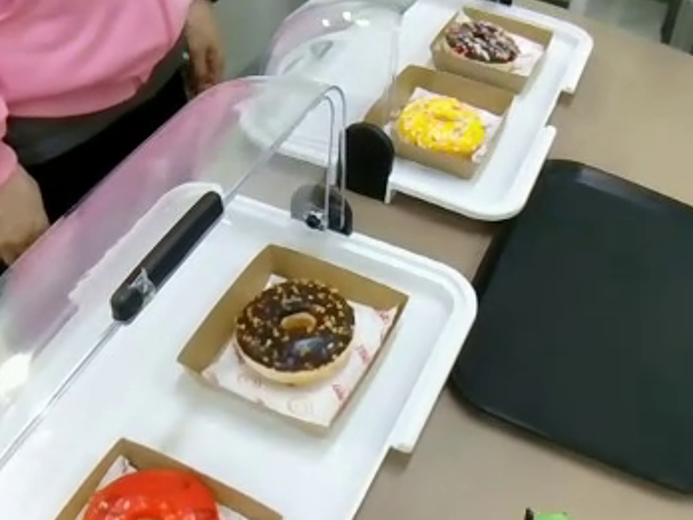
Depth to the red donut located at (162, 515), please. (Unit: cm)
44.4
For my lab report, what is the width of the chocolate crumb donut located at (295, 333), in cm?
9.0
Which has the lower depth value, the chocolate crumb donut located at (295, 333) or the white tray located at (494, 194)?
chocolate crumb donut
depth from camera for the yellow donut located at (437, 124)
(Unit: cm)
71.8
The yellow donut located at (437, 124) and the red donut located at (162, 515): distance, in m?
0.489
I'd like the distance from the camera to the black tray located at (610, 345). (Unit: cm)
57.9
